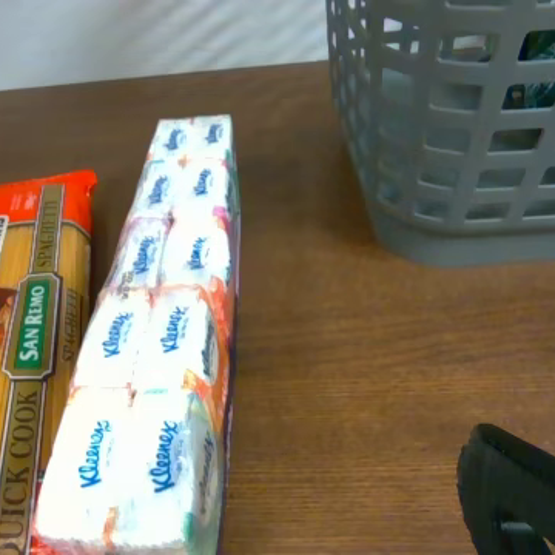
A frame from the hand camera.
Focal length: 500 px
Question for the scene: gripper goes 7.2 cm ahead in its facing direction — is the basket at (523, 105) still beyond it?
Yes.
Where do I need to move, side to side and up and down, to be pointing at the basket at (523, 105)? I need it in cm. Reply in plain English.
Getting the TCP in line with the basket at (523, 105) takes 14.0 cm to the right and 4.3 cm up.
